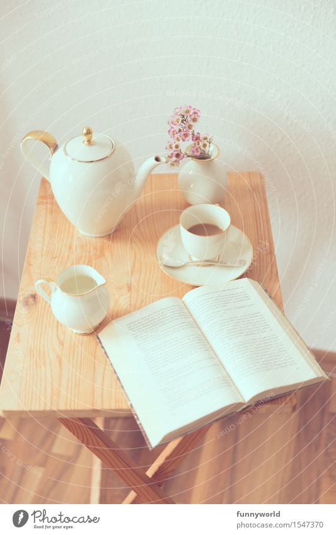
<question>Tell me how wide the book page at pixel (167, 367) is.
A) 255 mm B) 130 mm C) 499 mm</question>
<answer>B</answer>
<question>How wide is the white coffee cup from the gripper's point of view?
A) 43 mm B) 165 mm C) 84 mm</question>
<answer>C</answer>
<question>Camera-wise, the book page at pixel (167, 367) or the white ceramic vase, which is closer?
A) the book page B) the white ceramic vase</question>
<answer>A</answer>
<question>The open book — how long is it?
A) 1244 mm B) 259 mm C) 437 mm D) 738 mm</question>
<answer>B</answer>
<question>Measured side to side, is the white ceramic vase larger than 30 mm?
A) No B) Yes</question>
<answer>B</answer>
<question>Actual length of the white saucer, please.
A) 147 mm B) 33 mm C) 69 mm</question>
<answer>A</answer>
